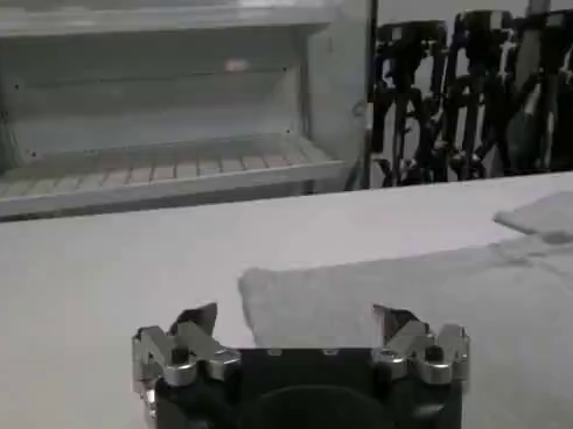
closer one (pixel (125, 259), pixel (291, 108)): pixel (125, 259)
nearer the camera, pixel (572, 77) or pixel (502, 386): pixel (502, 386)
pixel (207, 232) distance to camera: 0.51 m
